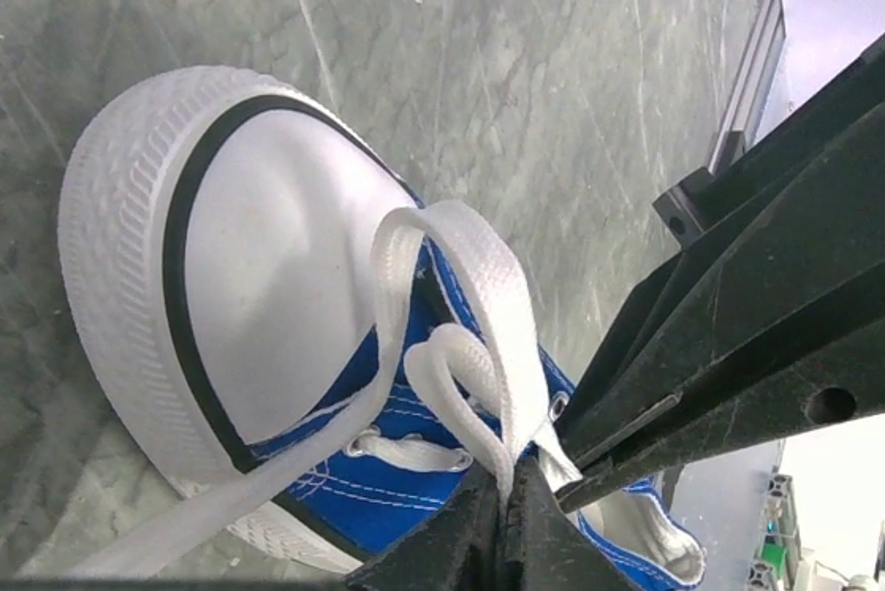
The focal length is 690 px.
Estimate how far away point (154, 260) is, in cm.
11.2
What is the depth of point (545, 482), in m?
0.122
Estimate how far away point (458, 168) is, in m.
0.238
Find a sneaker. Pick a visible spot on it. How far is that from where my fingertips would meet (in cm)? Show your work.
Where the fingertips would meet: pixel (510, 465), depth ≈ 14.9 cm
Sneaker: pixel (257, 252), depth ≈ 12.3 cm
Forward = object depth - fingertip depth = 12.3 - 14.9 = -2.6 cm
Right of the fingertips ≈ -4.5 cm
Down from the fingertips ≈ -4.1 cm
Total distance = sqrt(forward^2 + right^2 + down^2) = sqrt((-2.6)^2 + (-4.5)^2 + (-4.1)^2) = 6.6 cm
